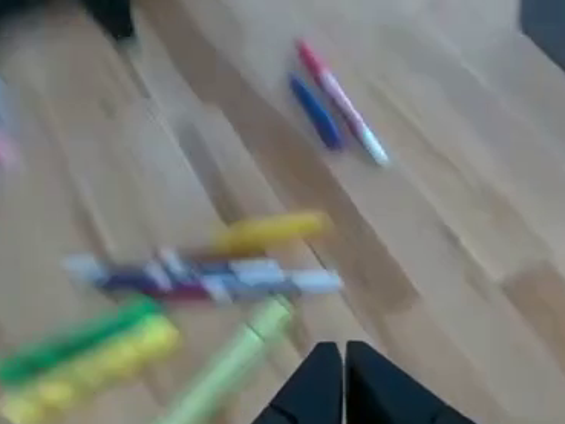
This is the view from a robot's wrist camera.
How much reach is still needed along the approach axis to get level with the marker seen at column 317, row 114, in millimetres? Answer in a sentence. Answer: Counting only the direction the gripper points, the marker seen at column 317, row 114 is ahead of the jaw tips by 306 millimetres.
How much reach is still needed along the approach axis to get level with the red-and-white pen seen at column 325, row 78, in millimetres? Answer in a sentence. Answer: Counting only the direction the gripper points, the red-and-white pen seen at column 325, row 78 is ahead of the jaw tips by 325 millimetres.
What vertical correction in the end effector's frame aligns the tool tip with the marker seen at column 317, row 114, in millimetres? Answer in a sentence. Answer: The up/down move of the end effector in its own frame that lines it up with the marker seen at column 317, row 114 is 39 millimetres up.
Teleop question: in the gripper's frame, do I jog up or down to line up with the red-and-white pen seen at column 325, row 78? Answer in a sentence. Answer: To aim directly at the red-and-white pen seen at column 325, row 78, the end effector must shift, in its own frame, up.
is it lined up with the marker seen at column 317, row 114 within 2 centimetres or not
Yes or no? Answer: no
